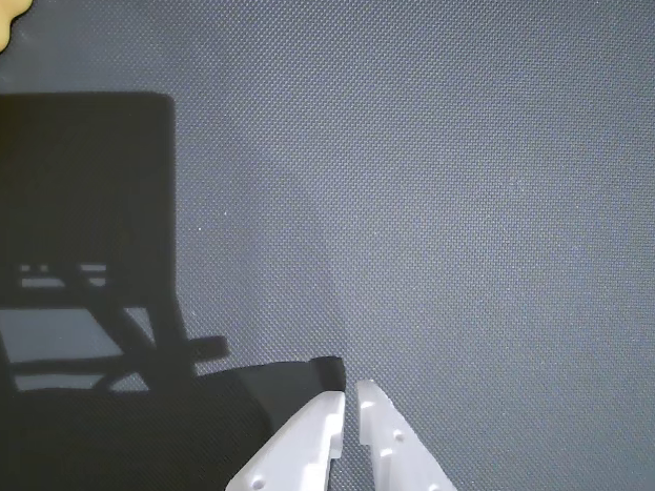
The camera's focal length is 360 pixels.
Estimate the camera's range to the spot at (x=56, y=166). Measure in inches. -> Maybe 4.9 inches.
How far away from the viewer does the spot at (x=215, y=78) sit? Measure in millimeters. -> Approximately 134 millimeters.
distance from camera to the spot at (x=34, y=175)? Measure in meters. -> It's 0.123 meters away.
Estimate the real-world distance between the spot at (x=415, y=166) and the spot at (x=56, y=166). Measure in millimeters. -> I'd say 131 millimeters.
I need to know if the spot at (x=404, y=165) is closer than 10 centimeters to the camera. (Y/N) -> N
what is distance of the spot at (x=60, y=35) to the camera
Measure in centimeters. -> I'd say 12.7 centimeters.
